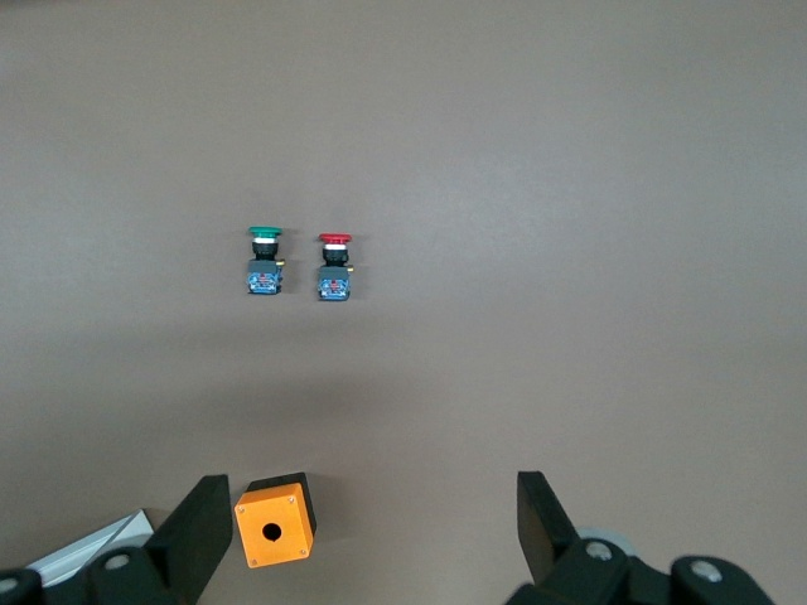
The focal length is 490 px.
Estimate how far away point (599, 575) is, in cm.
9.7
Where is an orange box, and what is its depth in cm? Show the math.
Location: (275, 519)
Opposite edges: (267, 480), (285, 561)
Size in the image = sqrt((285 - 267)^2 + (561 - 480)^2) = 83 px
Physical size ≈ 9.7 cm
Distance = focal length * physical size / size in the image = 490 * 9.7 / 83 = 57.3 cm
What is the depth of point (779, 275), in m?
0.606
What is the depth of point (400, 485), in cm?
62.5
